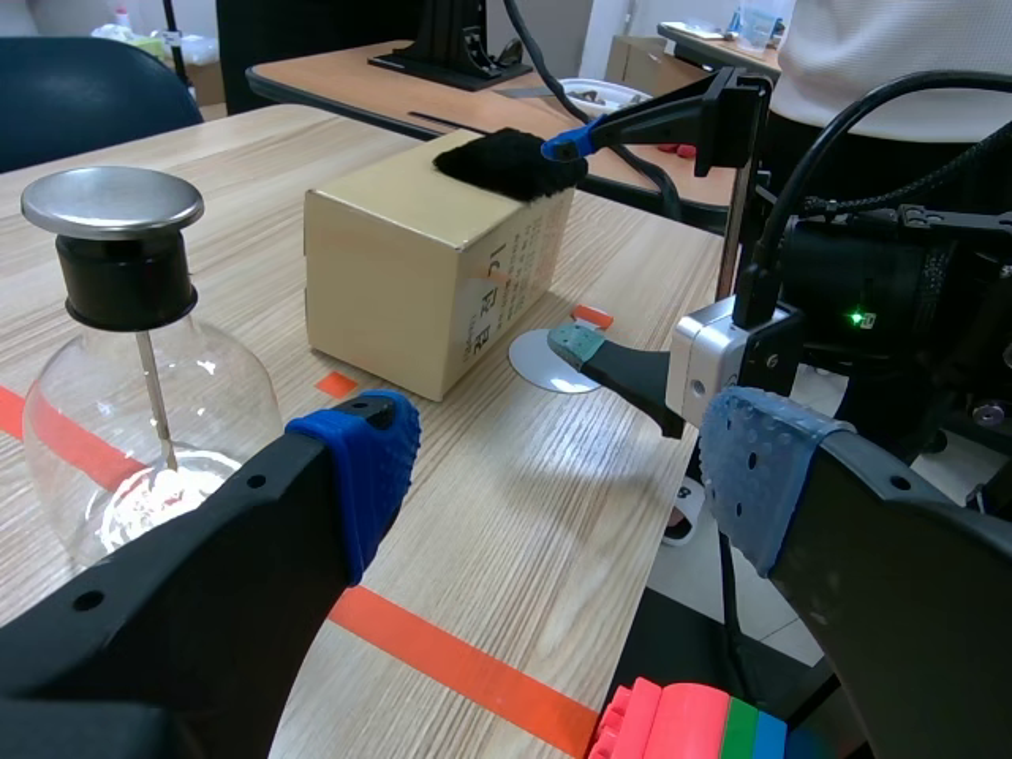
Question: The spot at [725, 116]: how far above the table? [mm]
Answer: 192 mm

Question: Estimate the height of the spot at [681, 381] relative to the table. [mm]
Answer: 114 mm

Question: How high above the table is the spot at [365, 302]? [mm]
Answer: 51 mm

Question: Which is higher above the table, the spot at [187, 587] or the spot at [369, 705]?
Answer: the spot at [187, 587]

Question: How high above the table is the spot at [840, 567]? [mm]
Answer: 175 mm

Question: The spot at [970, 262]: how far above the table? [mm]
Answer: 166 mm

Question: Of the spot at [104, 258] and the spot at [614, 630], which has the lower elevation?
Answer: the spot at [614, 630]

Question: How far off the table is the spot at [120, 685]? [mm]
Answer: 177 mm

